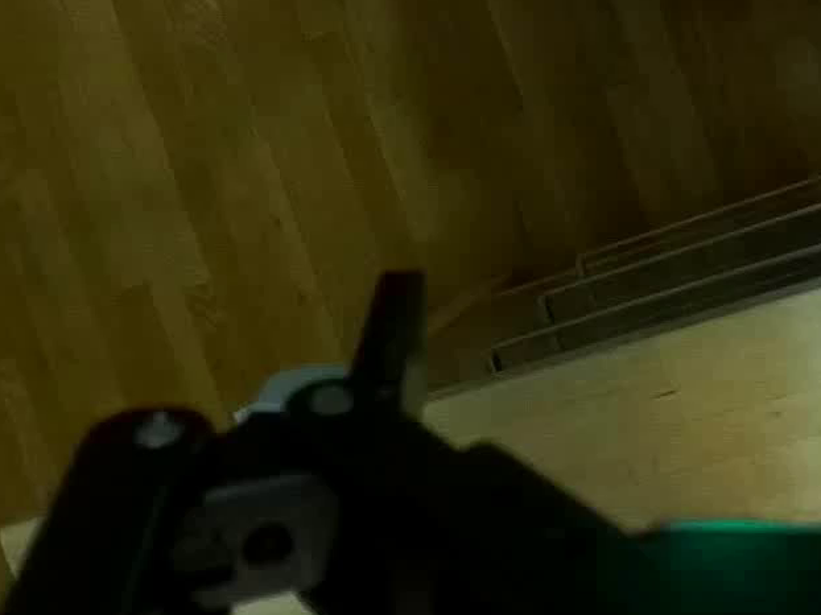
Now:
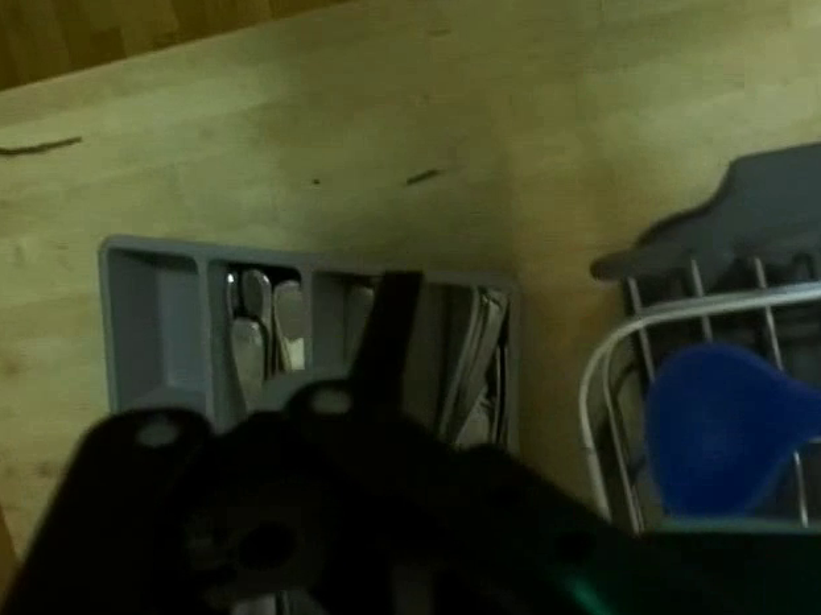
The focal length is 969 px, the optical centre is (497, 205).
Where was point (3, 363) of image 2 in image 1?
out of view
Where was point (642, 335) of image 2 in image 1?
out of view
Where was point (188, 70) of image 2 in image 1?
hidden
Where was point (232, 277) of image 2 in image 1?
out of view
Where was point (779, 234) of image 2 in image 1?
out of view
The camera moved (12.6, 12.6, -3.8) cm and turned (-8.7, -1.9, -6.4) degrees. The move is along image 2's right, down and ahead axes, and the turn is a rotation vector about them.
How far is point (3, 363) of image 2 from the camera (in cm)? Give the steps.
Match in image 1: out of view, so can't triangulate
Estimated depth: about 66.7 cm
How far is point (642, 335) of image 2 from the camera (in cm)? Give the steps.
Match in image 1: out of view, so can't triangulate
Estimated depth: about 47.2 cm
